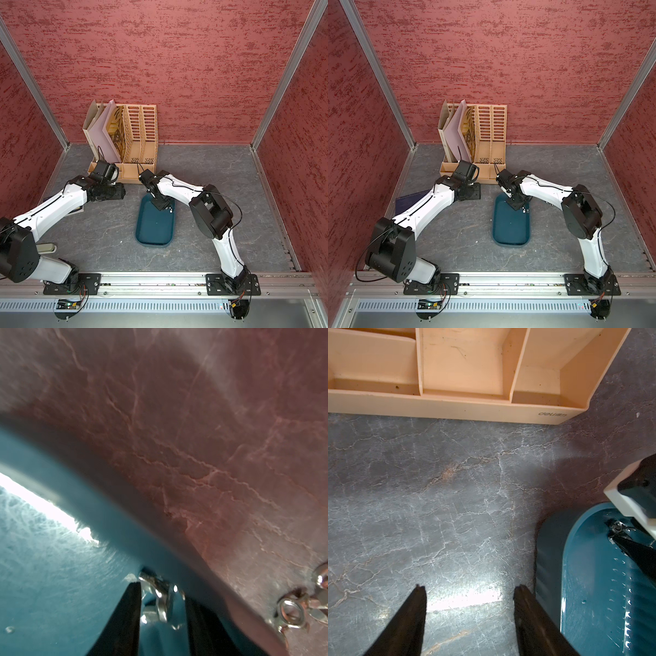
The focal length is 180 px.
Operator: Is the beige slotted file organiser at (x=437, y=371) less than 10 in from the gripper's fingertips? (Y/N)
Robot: Y
